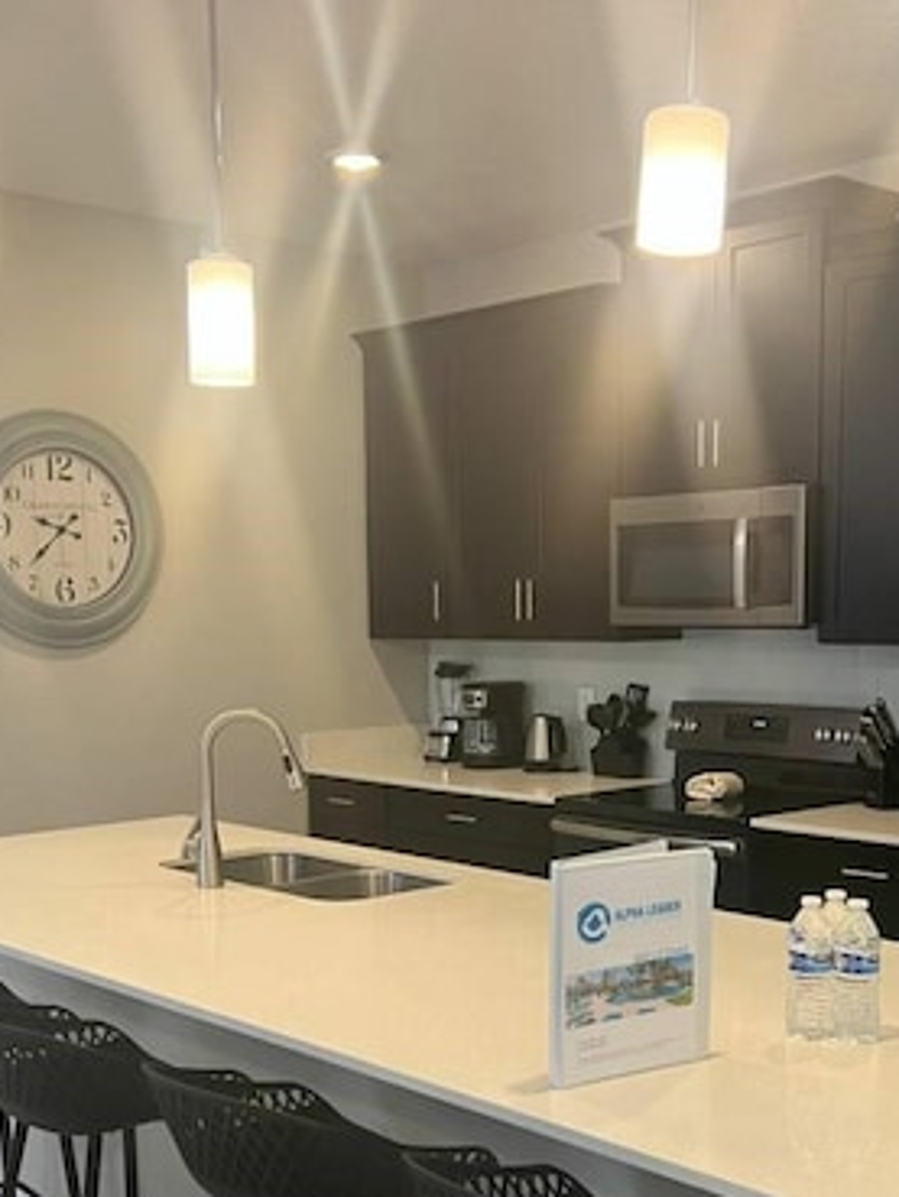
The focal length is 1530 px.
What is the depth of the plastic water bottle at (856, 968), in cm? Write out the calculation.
Endpoints: (858, 897), (855, 1039)
Real size: about 18.5 cm
Size in the image = sqrt((858 - 855)^2 + (1039 - 897)^2) = 142 px
Depth = focal length * real size / size in the image = 1530 * 18.5 / 142 = 199.3 cm
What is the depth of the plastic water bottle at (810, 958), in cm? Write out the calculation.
Endpoints: (810, 894), (810, 1040)
Real size: about 19.1 cm
Size in the image = 1040 - 894 = 146 px
Depth = focal length * real size / size in the image = 1530 * 19.1 / 146 = 200.2 cm
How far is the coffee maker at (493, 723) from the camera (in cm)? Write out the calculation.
Endpoints: (493, 680), (493, 767)
Real size: about 30.7 cm
Size in the image = 767 - 680 = 87 px
Depth = focal length * real size / size in the image = 1530 * 30.7 / 87 = 539.9 cm
